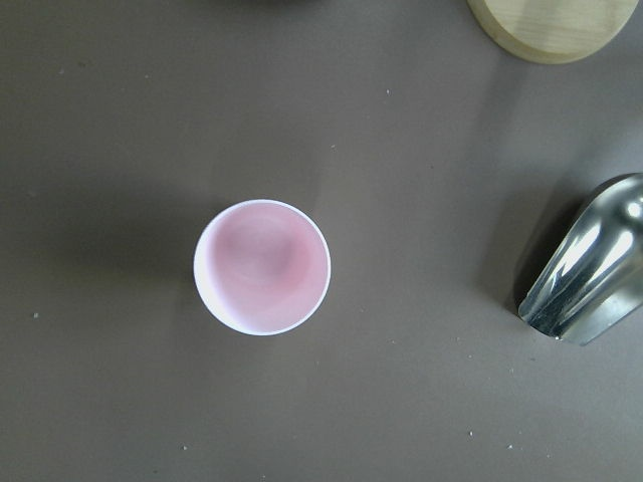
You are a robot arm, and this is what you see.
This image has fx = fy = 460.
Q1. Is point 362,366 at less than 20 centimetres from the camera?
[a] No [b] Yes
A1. a

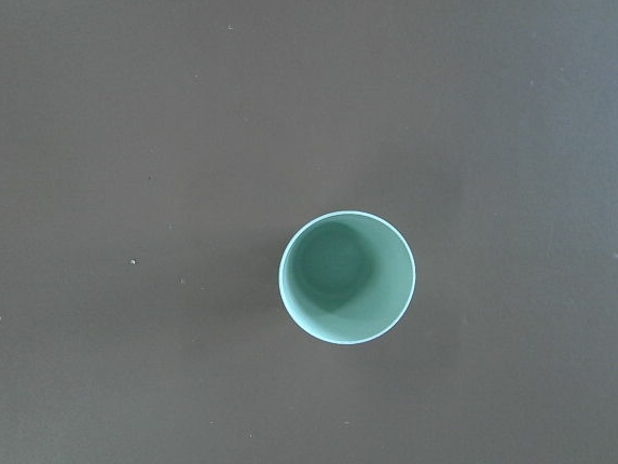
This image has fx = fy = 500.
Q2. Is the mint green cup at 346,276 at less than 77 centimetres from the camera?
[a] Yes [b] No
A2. a

